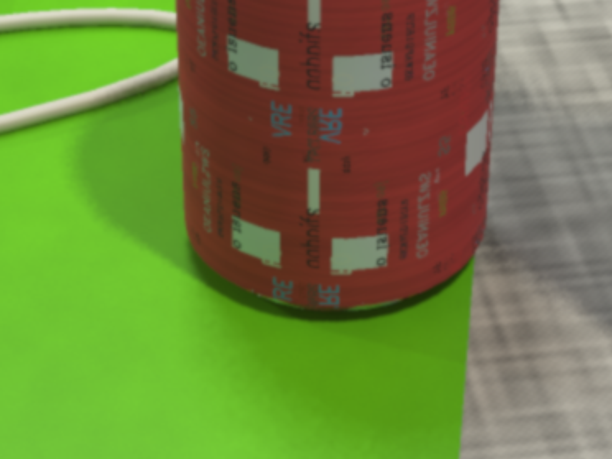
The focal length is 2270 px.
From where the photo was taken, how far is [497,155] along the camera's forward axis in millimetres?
619

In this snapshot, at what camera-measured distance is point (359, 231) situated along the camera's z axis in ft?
1.78

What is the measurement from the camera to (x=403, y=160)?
53.3cm

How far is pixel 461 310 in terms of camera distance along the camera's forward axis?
56.4cm

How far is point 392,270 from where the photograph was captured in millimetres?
552
